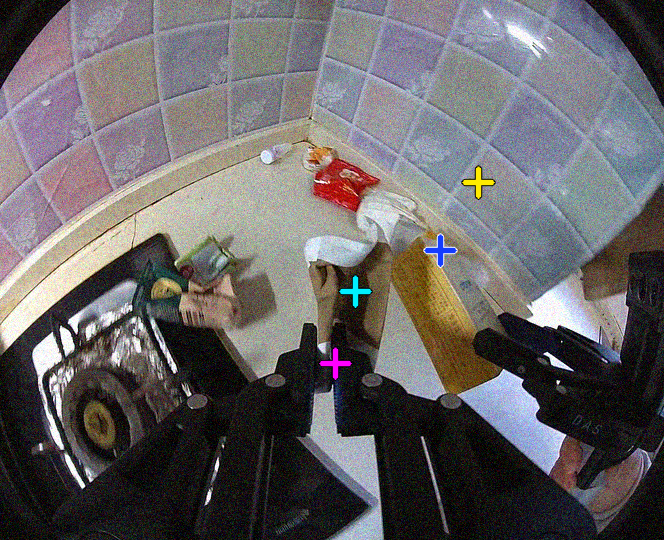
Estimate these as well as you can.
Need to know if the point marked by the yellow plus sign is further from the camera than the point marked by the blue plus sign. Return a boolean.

true

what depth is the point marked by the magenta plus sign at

90 mm

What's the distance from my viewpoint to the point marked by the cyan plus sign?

131 mm

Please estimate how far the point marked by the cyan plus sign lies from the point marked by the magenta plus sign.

49 mm

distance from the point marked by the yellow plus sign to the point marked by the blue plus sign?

187 mm

